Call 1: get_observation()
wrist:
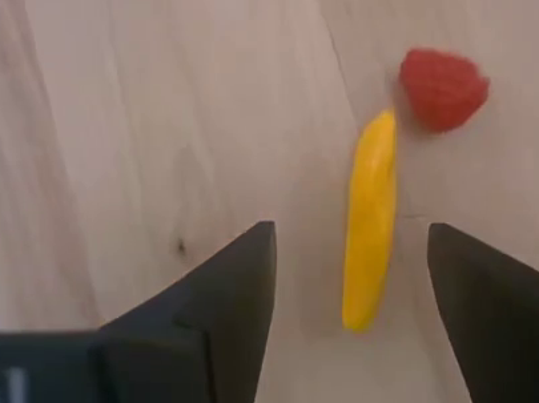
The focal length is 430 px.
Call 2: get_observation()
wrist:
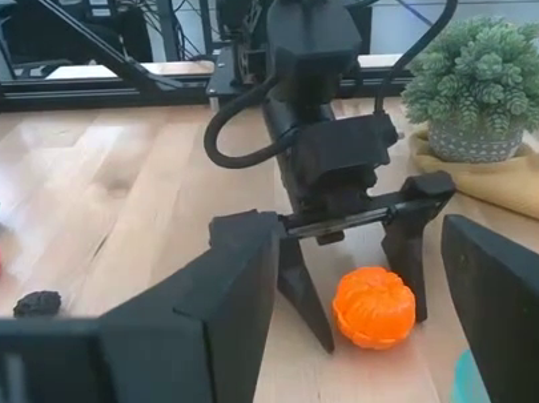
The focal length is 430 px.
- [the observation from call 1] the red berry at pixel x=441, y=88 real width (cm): 2.9
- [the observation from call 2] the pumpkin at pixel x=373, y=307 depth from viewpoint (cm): 26.1
